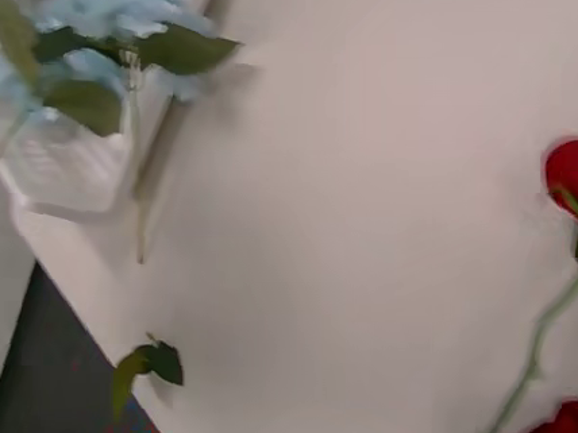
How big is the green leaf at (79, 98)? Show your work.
True span ≈ 8.4 cm
Edge pixels: (55, 85), (119, 120)
Apparent span = √((119 - 55)² + (120 - 85)²) = 73 px
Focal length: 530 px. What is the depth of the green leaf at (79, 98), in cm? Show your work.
Distance from the camera = focal length · true span / apparent span = 530 · 8.4 / 73 = 61.0 cm
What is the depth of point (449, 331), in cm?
36.5
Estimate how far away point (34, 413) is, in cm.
241.5
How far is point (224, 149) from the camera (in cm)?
54.0
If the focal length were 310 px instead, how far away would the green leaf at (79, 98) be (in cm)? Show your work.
Distance from the camera = focal length · true span / apparent span = 310 · 8.4 / 73 = 35.7 cm
